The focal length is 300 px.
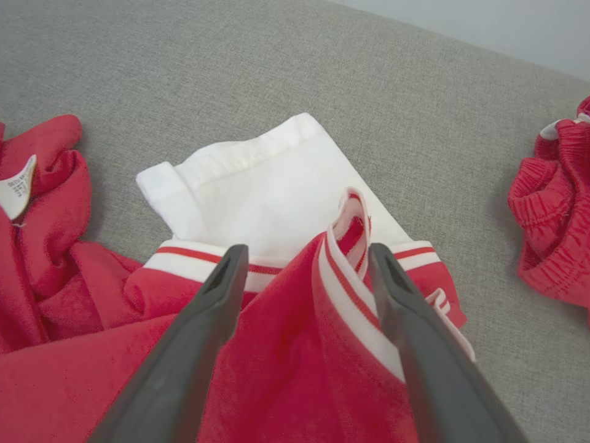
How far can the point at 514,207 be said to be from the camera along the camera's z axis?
6.23 inches

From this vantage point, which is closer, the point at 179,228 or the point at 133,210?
the point at 179,228

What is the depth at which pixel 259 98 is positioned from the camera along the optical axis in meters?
0.215

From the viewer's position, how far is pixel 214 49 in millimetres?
236

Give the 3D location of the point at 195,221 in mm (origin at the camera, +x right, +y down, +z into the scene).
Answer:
(-52, 0, 161)

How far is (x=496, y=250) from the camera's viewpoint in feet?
0.571

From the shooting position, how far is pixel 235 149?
18.4 cm

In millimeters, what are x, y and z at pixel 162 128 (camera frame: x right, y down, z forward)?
(-87, -61, 203)

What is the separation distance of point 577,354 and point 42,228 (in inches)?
11.71

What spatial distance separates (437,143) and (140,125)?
202 mm

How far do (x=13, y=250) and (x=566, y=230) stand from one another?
28.4 centimetres

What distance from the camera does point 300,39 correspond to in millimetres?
247

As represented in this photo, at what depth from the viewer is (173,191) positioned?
0.162 meters

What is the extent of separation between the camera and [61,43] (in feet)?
0.773

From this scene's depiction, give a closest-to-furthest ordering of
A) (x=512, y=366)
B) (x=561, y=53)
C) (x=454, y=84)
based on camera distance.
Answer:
(x=512, y=366)
(x=454, y=84)
(x=561, y=53)

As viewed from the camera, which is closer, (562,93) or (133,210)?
(133,210)

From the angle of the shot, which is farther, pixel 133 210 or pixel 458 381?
pixel 133 210

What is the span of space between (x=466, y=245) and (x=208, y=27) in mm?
256

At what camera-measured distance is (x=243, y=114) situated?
20.8 cm

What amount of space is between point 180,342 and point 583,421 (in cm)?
21.1

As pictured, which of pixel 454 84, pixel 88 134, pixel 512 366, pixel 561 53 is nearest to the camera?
pixel 512 366

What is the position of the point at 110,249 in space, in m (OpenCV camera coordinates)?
(-0.102, 0.015, 0.172)

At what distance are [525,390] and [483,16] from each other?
0.425 m
